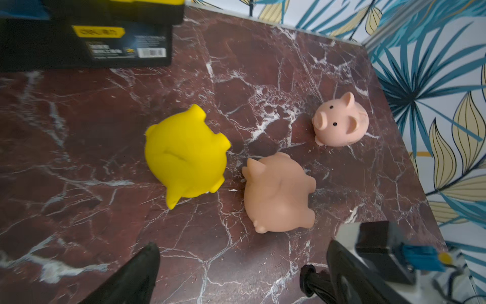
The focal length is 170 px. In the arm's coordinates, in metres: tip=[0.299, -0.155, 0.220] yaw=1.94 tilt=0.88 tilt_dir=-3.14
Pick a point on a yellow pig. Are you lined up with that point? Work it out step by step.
Yellow pig: at (184, 157)
Spot straight below the gripper: (191, 226)
Gap right in the picture: about -0.029 m
Gap up in the picture: about 0.078 m
Picture right, in the arm's axes = (cos(yaw), sin(yaw)) = (cos(1.94), sin(1.94)) = (-0.361, 0.933)
Picture up, in the arm's axes = (-sin(yaw), cos(yaw)) = (-0.933, -0.361)
Move = gap right * picture right + gap up * picture up = -0.029 * (-0.361, 0.933) + 0.078 * (-0.933, -0.361) = (-0.062, -0.055) m
Target = tip + move = (0.299, -0.155) + (-0.062, -0.055) = (0.237, -0.210) m
Length of the move = sqrt((-0.062)^2 + (-0.055)^2) = 0.083 m
Lined up (within 0.02 m)? 0.083 >= 0.02, so no
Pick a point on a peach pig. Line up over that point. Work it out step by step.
Peach pig: at (278, 195)
Spot straight below the gripper: (191, 226)
Gap right in the picture: about 0.101 m
Gap up in the picture: about 0.041 m
Picture right, in the arm's axes = (cos(yaw), sin(yaw)) = (cos(1.94), sin(1.94)) = (-0.361, 0.933)
Picture up, in the arm's axes = (-sin(yaw), cos(yaw)) = (-0.933, -0.361)
Move = gap right * picture right + gap up * picture up = 0.101 * (-0.361, 0.933) + 0.041 * (-0.933, -0.361) = (-0.075, 0.079) m
Target = tip + move = (0.299, -0.155) + (-0.075, 0.079) = (0.224, -0.076) m
Length of the move = sqrt((-0.075)^2 + 0.079^2) = 0.109 m
Lined up to begin with (within 0.02 m)? 0.109 >= 0.02, so no
